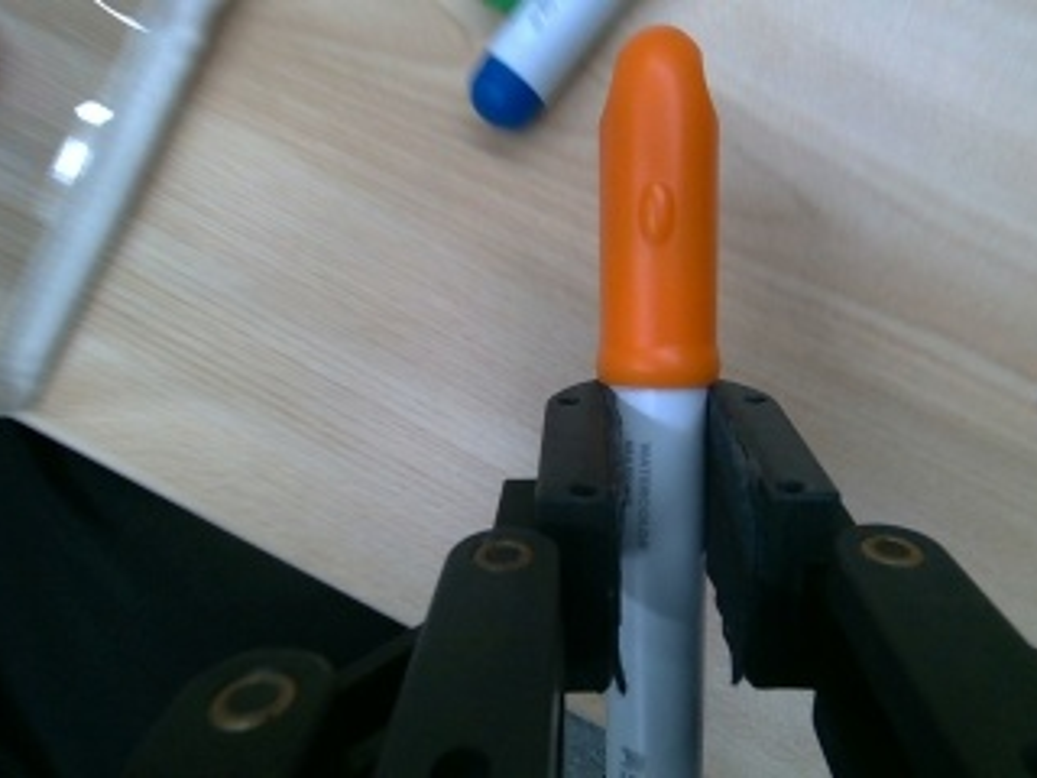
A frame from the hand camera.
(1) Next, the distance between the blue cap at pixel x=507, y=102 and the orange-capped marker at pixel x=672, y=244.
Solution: ~2.5 inches
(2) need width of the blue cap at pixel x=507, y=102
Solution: ~0.5 inches
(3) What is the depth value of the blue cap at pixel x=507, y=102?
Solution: ~5.4 inches
